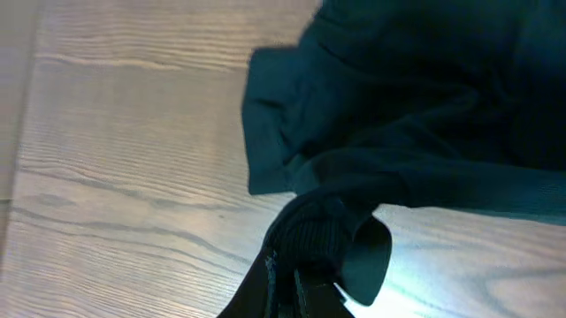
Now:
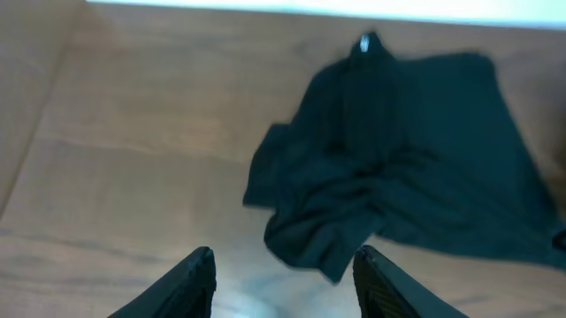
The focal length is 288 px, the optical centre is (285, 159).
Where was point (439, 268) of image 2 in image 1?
out of view
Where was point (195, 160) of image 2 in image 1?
[214, 75]
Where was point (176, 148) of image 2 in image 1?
[190, 60]
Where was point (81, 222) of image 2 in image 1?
[93, 158]
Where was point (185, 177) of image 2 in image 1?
[203, 99]
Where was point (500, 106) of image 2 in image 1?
out of view
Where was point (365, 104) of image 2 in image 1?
out of view
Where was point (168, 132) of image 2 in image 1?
[179, 38]
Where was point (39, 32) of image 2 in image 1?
out of view
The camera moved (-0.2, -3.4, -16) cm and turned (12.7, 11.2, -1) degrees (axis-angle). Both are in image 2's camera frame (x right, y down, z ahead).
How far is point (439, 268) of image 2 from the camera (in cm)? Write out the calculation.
Same point in image 1: out of view, so can't triangulate
Depth by eye ≈ 47.4 cm
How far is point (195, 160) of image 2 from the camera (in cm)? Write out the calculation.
Same point in image 1: (214, 75)
Lens distortion: small
With the camera's turn undone = (214, 75) rotated by (-12.7, -11.2, 1) degrees = (156, 136)
Disparity in x = 156 - 195 = -39 px
Pixels from centre = 156 - 285 = -129 px
Depth = (focal length * move right - pixels from centre * move ahead) / disparity = (288 * (-0.2) - (-129) * (-16)) / (-39) = (-57.6 - 2064) / (-39) = -2121.6 / (-39) = 54.4 cm
